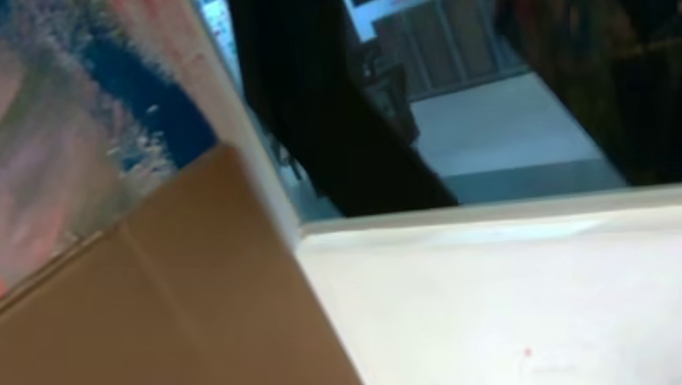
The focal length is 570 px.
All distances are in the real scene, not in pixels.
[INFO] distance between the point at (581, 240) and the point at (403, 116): 10.5 inches
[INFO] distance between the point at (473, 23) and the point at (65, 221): 20.5 inches
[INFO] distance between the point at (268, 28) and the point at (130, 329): 17.3 inches
